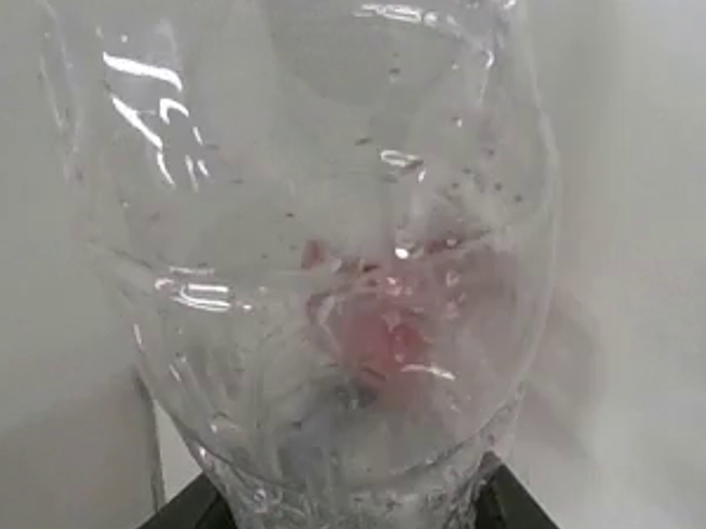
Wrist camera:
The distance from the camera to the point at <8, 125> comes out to 67.6cm.
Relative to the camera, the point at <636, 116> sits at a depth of 28.3cm.
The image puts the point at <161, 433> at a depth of 87.3cm.
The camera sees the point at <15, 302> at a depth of 75.0cm.
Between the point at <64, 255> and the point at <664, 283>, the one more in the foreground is the point at <664, 283>.
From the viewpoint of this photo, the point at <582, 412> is 34.4cm away.
